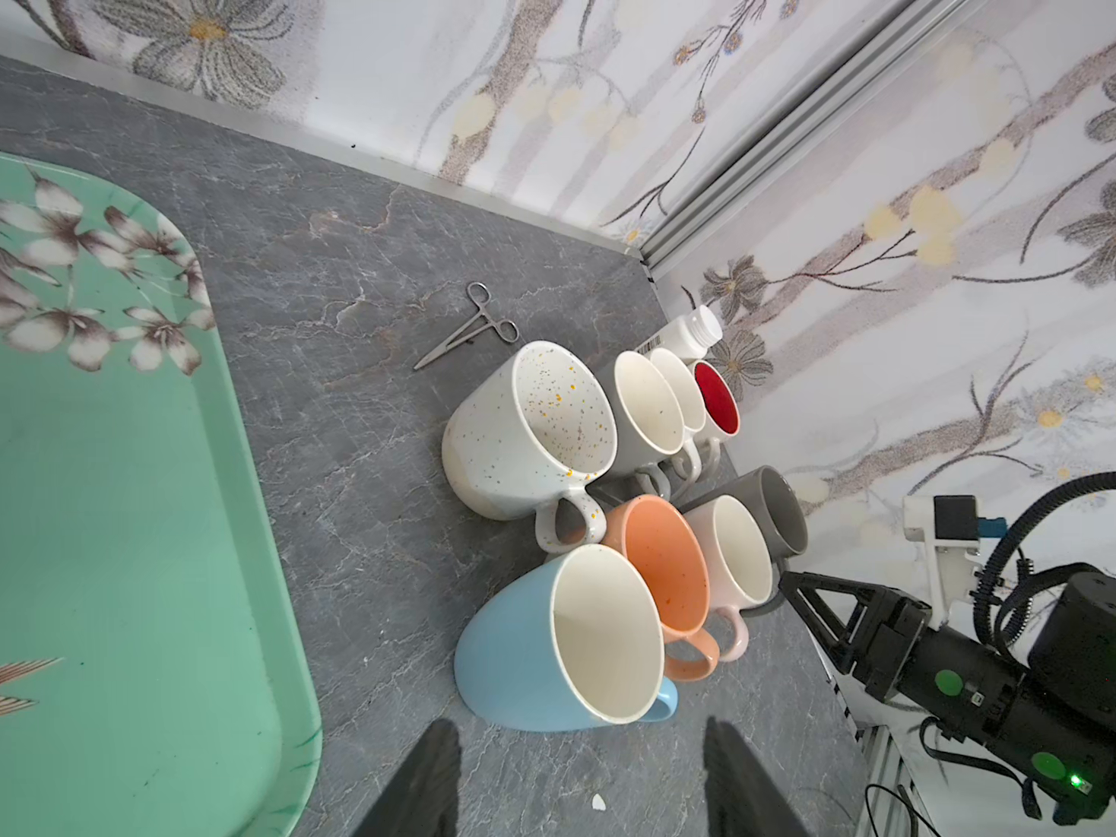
Prompt: Is the breadth of the speckled cup seen at x=543, y=470 smaller than 16 centimetres? Return a boolean.
Response: True

Prompt: What's the depth of the speckled cup seen at x=543, y=470 in this frame? Report lengths in cm. Just the number.
Response: 30

Prompt: ok so the green tray and the orange cup seen at x=649, y=530, which one is further away from the camera in this shot
Response: orange cup

